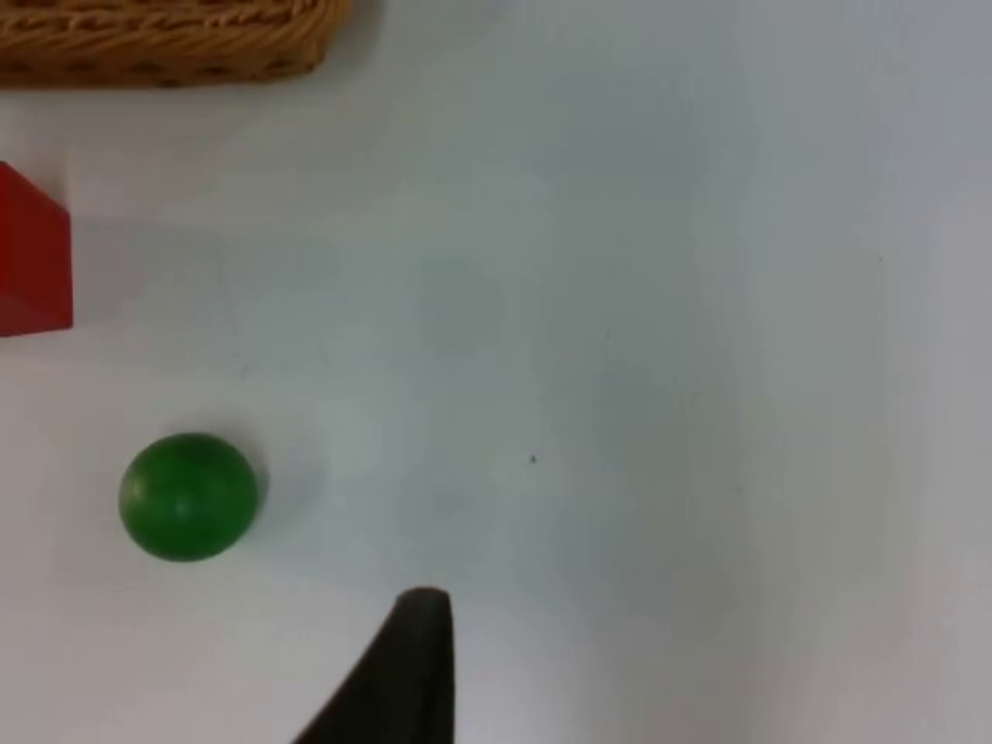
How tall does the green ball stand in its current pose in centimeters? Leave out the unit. 3.8
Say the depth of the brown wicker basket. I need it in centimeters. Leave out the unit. 31.9
